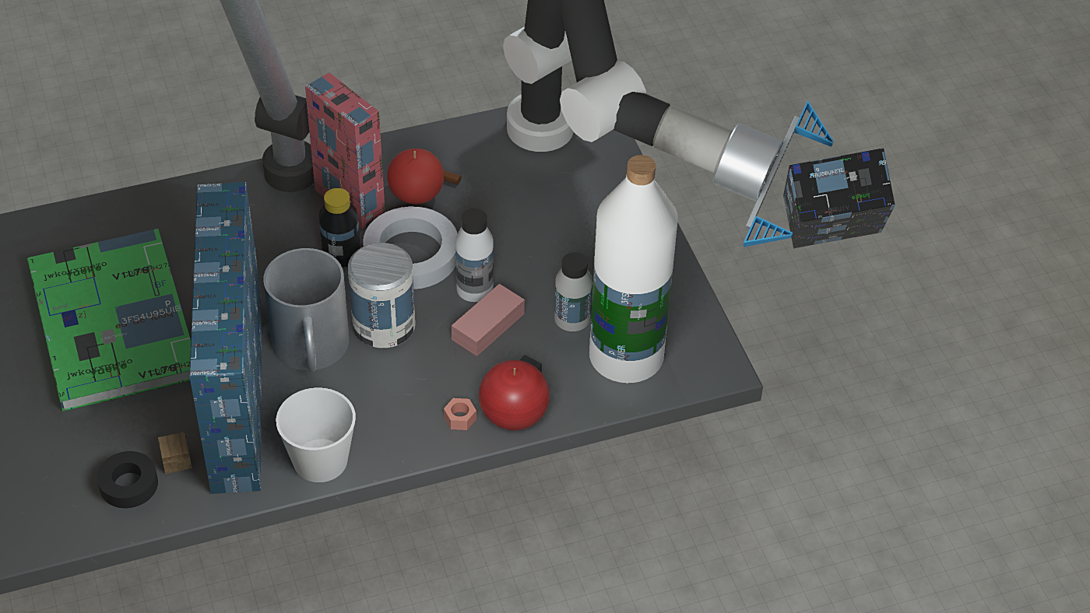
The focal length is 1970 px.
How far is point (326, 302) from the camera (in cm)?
220.9
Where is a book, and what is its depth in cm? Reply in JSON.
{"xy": [111, 319], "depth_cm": 230.5}
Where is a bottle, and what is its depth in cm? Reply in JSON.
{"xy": [474, 256], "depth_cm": 229.7}
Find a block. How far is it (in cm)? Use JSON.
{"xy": [487, 320], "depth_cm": 230.4}
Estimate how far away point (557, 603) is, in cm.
288.1
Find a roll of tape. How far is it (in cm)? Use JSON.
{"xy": [131, 492], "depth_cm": 214.1}
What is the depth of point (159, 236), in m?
2.394
